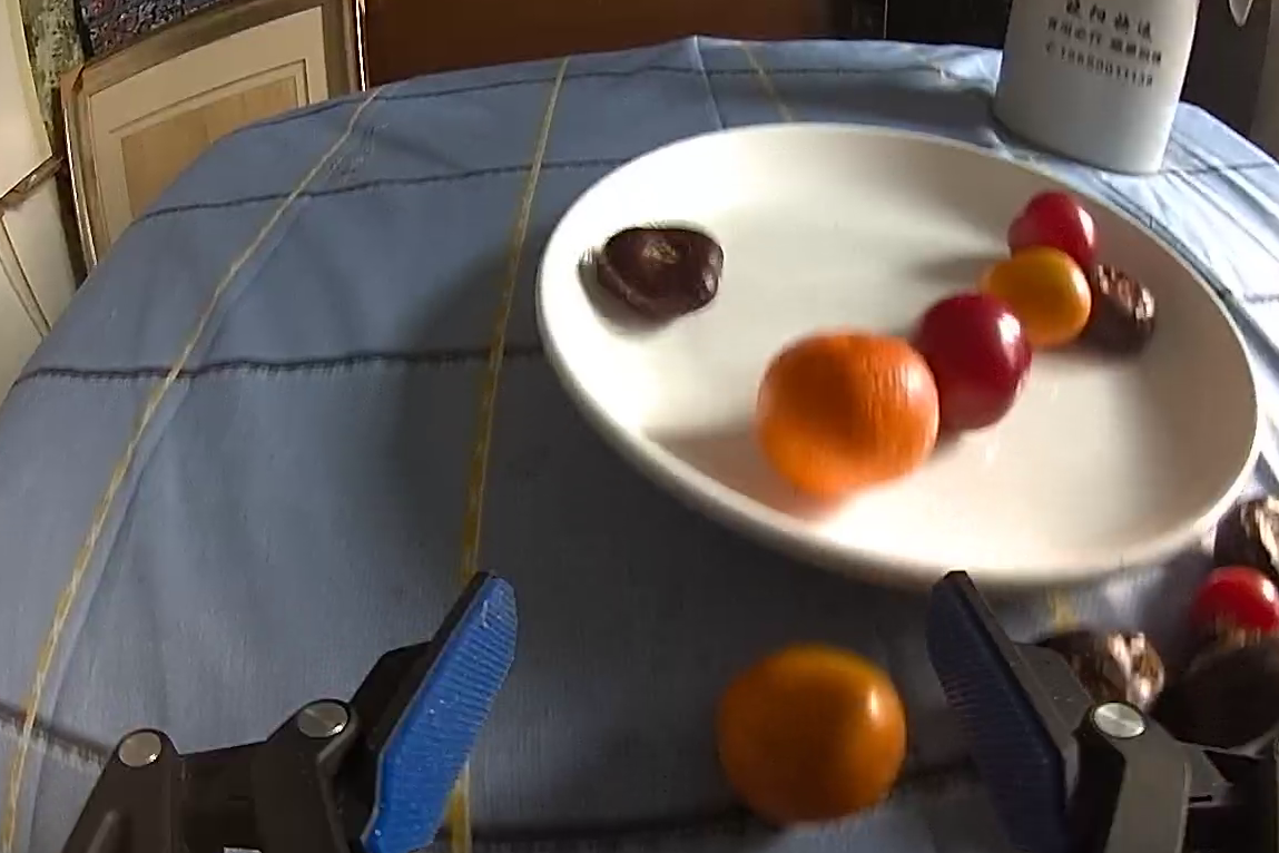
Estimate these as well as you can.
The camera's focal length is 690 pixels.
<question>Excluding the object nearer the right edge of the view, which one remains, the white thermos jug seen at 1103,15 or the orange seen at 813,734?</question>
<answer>The orange.</answer>
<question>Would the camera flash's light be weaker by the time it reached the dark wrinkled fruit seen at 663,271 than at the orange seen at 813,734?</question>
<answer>Yes.</answer>
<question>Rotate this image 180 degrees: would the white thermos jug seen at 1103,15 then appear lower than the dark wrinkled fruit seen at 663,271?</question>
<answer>Yes.</answer>
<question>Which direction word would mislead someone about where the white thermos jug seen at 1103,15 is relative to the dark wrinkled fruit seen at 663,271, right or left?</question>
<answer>Left.</answer>
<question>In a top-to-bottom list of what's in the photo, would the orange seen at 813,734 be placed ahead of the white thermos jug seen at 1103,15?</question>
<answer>No.</answer>
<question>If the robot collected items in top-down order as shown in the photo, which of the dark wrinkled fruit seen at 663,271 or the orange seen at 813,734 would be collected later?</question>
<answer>The orange.</answer>
